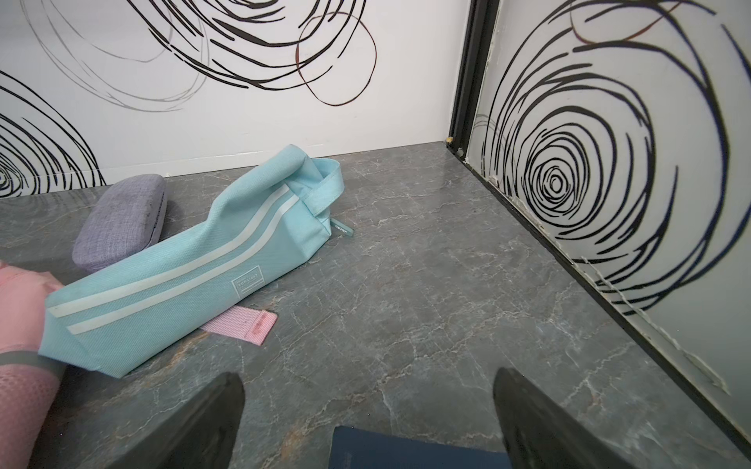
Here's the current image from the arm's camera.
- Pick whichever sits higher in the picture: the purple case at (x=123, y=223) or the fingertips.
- the purple case at (x=123, y=223)
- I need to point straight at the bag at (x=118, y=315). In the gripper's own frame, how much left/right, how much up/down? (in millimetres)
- left 155 millimetres and down 30 millimetres
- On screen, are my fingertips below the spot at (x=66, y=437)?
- no
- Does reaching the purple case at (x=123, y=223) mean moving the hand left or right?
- left
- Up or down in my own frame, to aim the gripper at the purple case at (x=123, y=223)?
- down
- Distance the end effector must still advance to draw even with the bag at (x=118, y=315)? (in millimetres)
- 66 millimetres
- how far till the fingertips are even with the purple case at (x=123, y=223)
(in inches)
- 7.3 inches
